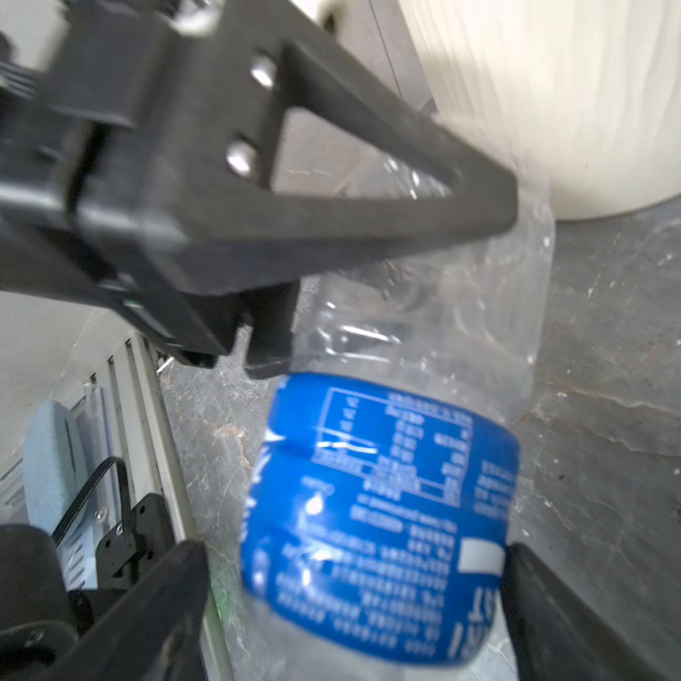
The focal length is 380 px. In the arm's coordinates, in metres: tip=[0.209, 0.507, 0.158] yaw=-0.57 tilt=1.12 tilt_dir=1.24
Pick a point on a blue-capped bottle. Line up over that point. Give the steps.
Blue-capped bottle: pixel (389, 457)
Where the gripper would land: (348, 558)
Offset right in the image ≈ 0.021 m
Offset up in the image ≈ 0.013 m
Image right, in the arm's axes = (cos(yaw), sin(yaw)) = (cos(-0.57), sin(-0.57)) = (0.842, -0.540)
Image up, in the arm's axes = (-sin(yaw), cos(yaw)) = (0.540, 0.842)
Move = offset right · image right + offset up · image up = 0.021 · (0.842, -0.540) + 0.013 · (0.540, 0.842) = (0.025, 0.000) m
Target = tip + move = (0.209, 0.507) + (0.025, 0.000) = (0.234, 0.507) m
Length of the move = √(0.025² + 0.000²) = 0.025 m
Already lined up (within 0.02 m)? 0.025 ≥ 0.02, so no
